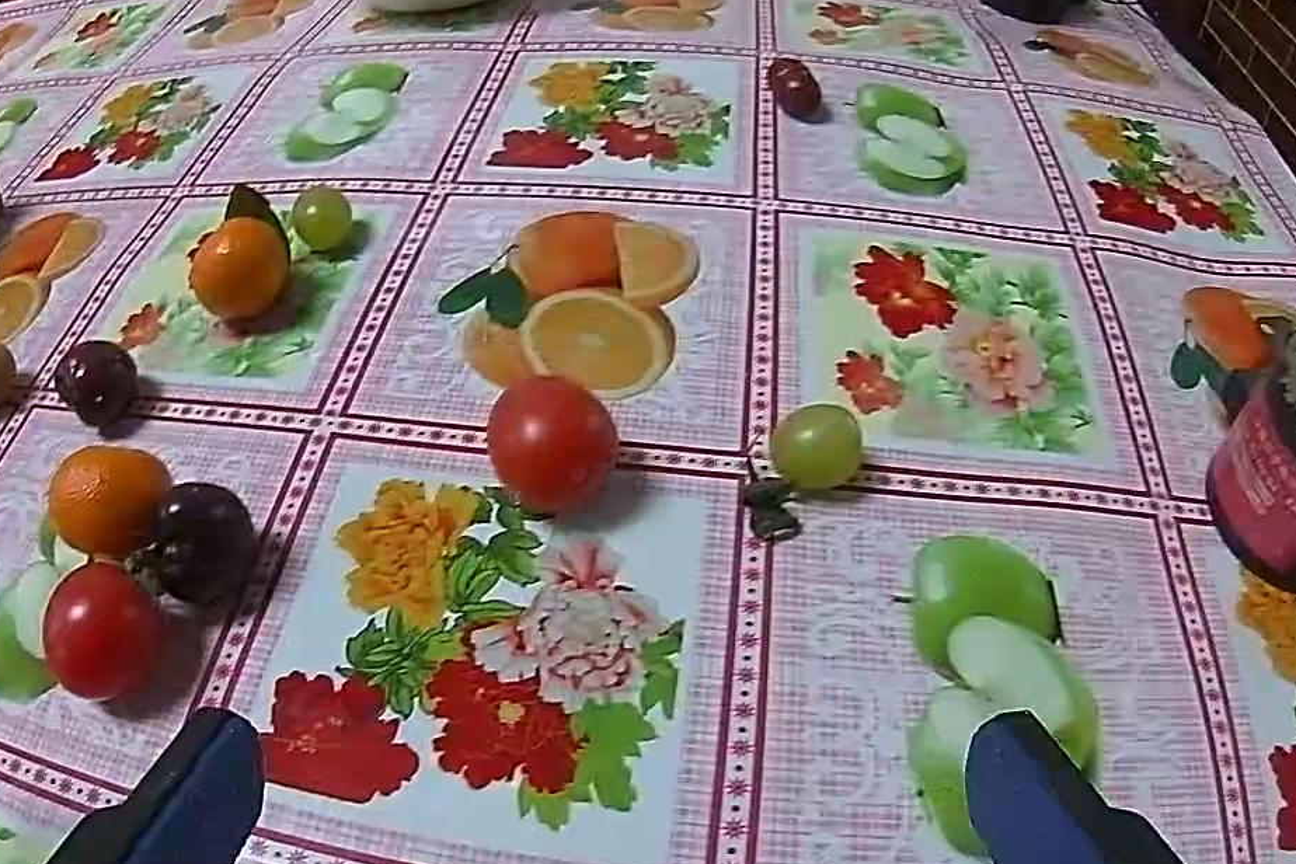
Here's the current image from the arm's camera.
### What's the minimum gripper opening that fits around the green grape near (817, 443)? Round it.
1 in.

### Compute the depth of the green grape near (817, 443) in camera coordinates. Round it.
8 in.

